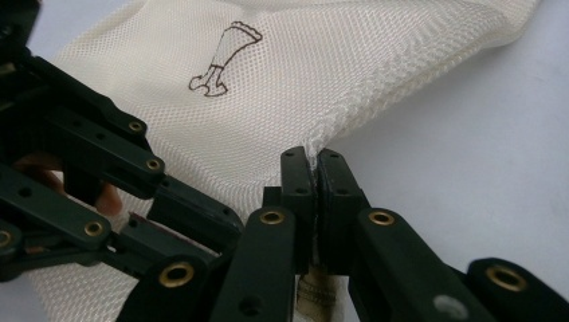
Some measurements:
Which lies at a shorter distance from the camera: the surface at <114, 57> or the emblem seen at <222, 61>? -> emblem seen at <222, 61>
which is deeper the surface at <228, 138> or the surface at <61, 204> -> surface at <228, 138>
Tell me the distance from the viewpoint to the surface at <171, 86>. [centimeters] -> 25.7
